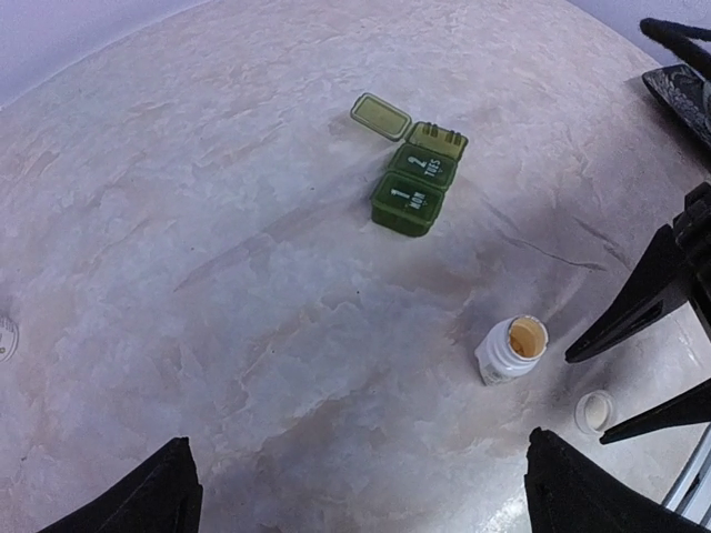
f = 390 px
Query: To centre the small white bottle located at 512,349 in the photo, should the small white bottle located at 512,349 be slid left or right, as seen from the camera?
Result: left
Query: Which of the dark green three-compartment pill-box strip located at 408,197 or the small white bottle located at 512,349 would a wiper moving downward from the image's top border reach sooner?
Result: the dark green three-compartment pill-box strip
Query: Before grasping, the arm should get the small white bottle located at 512,349 into the image centre. Should the camera yaw right or left?
Result: right
